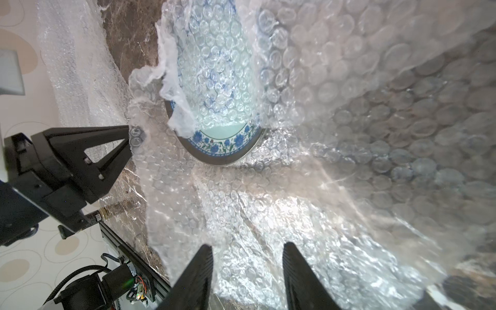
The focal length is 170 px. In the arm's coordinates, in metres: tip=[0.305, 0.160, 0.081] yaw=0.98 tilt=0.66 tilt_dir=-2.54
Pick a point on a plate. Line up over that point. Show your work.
Plate: pixel (228, 139)
Where the gripper would land: (295, 201)
Error right in the image ≈ -0.074 m
Error up in the image ≈ 0.043 m
Image right, in the arm's axes = (cos(yaw), sin(yaw)) = (cos(0.98), sin(0.98)) = (0.557, 0.830)
Image up, in the arm's axes = (-sin(yaw), cos(yaw)) = (-0.830, 0.557)
Move = error right × image right + error up × image up = -0.074 × (0.557, 0.830) + 0.043 × (-0.830, 0.557) = (-0.077, -0.037) m
Target = tip + move = (0.305, 0.160) + (-0.077, -0.037) = (0.228, 0.123) m
Distance to move = √((-0.077)² + (-0.037)²) = 0.085 m
Lined up before the move (within 0.02 m)? 0.085 ≥ 0.02, so no
